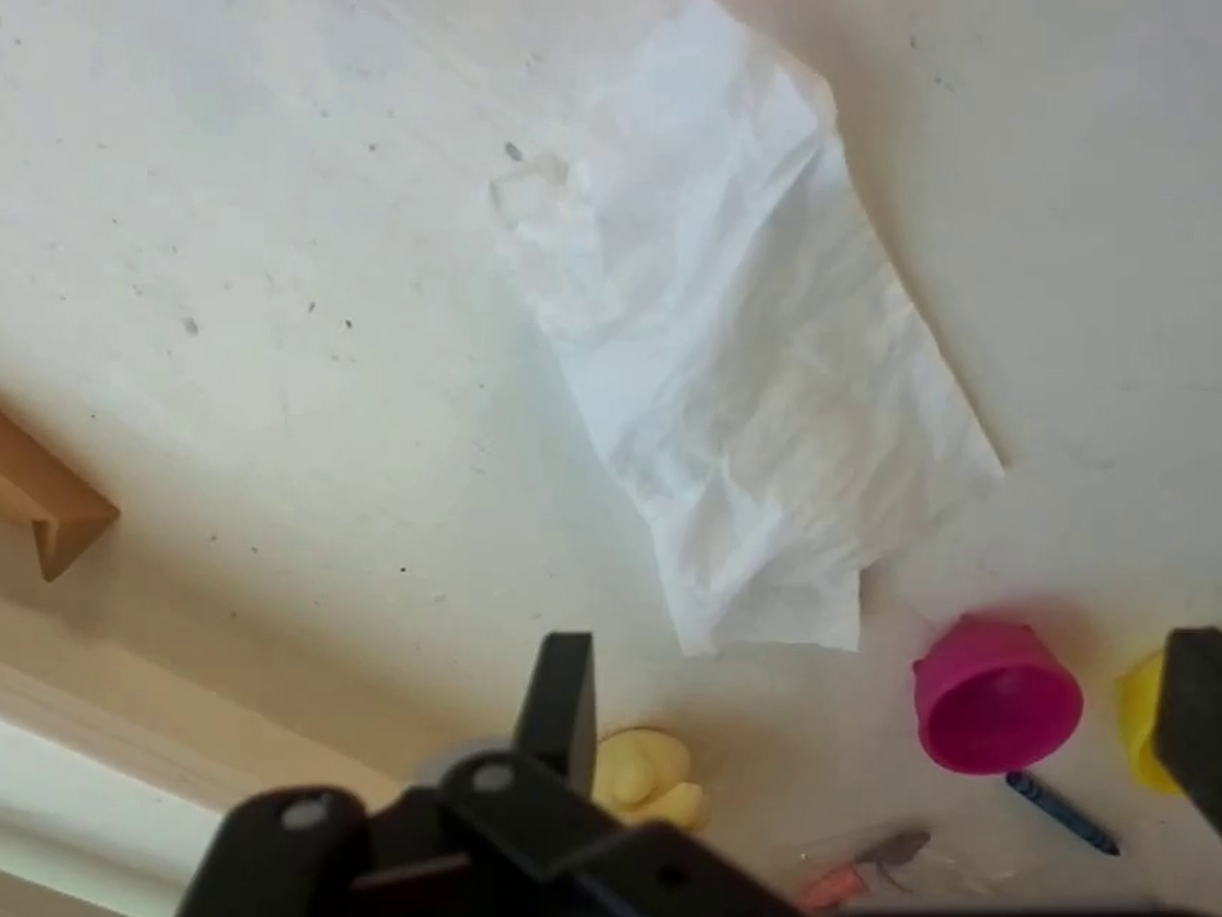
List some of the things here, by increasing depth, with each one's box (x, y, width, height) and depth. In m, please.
white paper towel: [493, 0, 509, 653], 0.286 m
pink plastic cup: [912, 616, 170, 158], 0.405 m

